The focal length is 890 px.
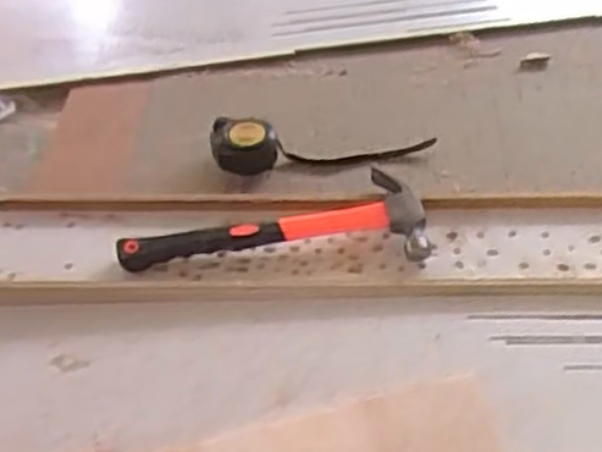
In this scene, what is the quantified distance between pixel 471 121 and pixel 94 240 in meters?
0.385

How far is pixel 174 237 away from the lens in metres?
0.785

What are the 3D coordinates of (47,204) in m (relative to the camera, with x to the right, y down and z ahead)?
(-0.229, -0.021, 0.834)

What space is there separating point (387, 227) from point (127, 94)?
37.1 centimetres

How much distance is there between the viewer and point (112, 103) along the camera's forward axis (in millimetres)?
994

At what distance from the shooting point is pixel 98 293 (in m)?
0.758

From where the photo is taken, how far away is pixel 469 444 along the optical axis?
0.633 metres

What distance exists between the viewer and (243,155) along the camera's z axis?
86.3 cm

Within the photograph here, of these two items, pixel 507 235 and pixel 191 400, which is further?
pixel 507 235

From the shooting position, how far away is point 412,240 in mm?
753

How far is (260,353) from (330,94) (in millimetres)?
343

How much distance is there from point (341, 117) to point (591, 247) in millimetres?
292

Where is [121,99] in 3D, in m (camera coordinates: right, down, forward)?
(-0.195, -0.141, 0.996)

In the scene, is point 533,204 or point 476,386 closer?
point 476,386

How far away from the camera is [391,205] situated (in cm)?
77.8

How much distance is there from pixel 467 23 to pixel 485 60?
7.0 cm

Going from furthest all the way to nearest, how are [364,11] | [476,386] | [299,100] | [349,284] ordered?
[364,11] → [299,100] → [349,284] → [476,386]

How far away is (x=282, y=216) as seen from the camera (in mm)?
791

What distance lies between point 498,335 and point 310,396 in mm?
156

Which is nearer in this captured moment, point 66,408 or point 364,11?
point 66,408

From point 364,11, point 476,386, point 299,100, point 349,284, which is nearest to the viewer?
point 476,386

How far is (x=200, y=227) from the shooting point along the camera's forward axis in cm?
79.4

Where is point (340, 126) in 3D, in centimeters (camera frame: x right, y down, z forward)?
(4.2, -10.2, 90.2)
